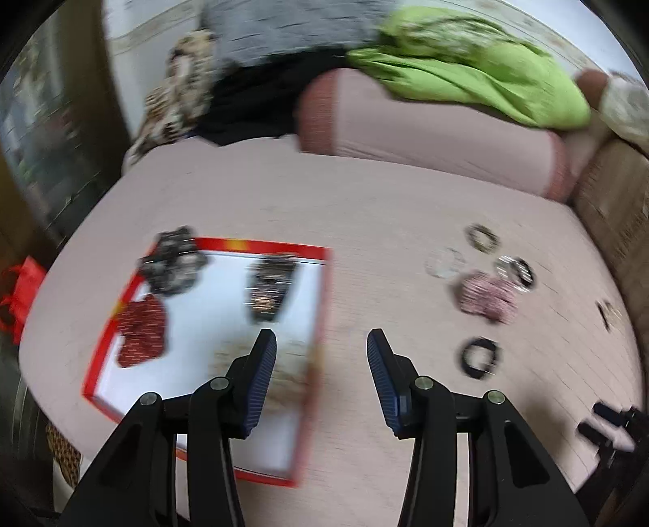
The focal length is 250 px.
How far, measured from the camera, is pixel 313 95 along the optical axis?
49.8 cm

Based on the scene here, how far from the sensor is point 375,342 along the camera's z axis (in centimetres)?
10.1

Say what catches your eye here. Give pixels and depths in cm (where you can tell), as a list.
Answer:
- red scrunchie [142, 337]: 21.2 cm
- red-rimmed white tray [284, 246]
- red bag [20, 292]
- dark bracelet [268, 290]
- black-and-white scrunchie [172, 260]: 27.7 cm
- black ring [481, 357]

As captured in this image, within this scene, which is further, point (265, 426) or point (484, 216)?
point (484, 216)

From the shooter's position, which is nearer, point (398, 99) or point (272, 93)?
point (398, 99)

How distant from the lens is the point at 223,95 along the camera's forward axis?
1.754 ft

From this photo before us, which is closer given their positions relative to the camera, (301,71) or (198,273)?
(198,273)

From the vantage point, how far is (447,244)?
353 mm

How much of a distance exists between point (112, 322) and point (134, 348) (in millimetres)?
72

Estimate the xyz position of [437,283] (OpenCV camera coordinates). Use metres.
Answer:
(0.153, 0.016, 0.309)

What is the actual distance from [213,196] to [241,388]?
17.25 inches

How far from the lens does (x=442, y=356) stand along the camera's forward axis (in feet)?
0.806

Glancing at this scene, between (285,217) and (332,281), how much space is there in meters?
0.146

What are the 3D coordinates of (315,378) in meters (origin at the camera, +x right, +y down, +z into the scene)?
(-0.007, 0.106, 0.232)

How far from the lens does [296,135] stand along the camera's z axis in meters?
0.609

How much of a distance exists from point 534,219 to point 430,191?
27.5 centimetres

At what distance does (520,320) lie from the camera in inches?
10.47

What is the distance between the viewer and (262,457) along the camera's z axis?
176 millimetres
